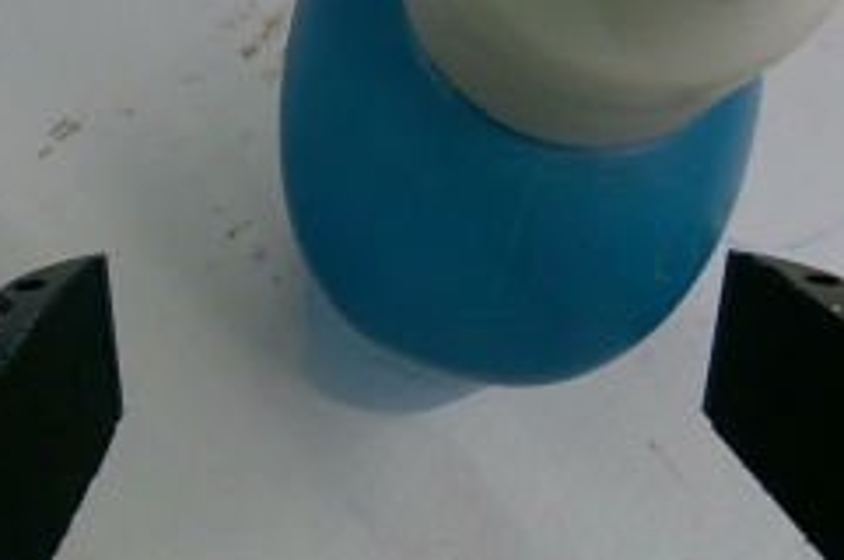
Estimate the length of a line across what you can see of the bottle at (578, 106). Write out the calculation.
Real size ≈ 4.8 cm
Edges: (285, 106), (754, 106)
Size in pixels = 754 - 285 = 469 px
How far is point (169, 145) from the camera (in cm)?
24.6
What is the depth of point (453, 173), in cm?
7.0
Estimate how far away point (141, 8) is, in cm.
25.5
